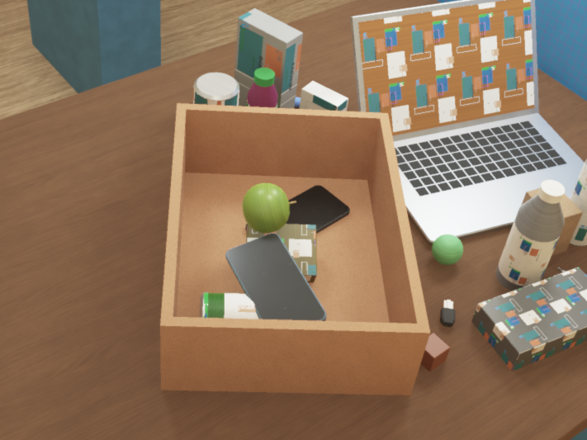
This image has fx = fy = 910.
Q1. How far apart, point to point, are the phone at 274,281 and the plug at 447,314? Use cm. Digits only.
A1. 24.0

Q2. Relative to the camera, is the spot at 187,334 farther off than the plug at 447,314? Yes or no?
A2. no

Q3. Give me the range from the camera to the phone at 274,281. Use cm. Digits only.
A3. 111.6

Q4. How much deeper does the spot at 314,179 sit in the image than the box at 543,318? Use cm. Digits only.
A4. 20.2

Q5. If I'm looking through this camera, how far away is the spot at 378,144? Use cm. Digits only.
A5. 130.1

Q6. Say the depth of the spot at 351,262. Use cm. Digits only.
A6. 125.2

